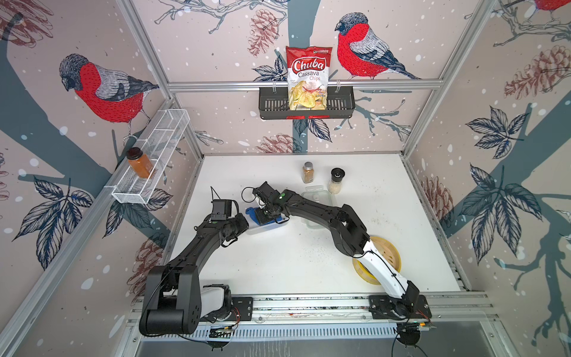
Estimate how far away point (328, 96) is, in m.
0.899
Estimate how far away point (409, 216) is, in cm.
98.3
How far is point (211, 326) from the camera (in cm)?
72.6
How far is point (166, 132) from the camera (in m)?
0.891
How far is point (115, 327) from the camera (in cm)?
68.2
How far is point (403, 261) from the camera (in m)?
0.848
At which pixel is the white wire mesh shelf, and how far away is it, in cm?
(158, 141), 85.3 cm
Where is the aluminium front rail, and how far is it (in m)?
(482, 304), 0.765 m
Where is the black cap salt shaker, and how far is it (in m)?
(337, 174), 0.988 m
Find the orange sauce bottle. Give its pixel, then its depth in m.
(139, 163), 0.672 m
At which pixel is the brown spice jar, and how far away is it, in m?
(308, 171), 1.040 m
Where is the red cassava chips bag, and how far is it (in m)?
(308, 67), 0.865 m
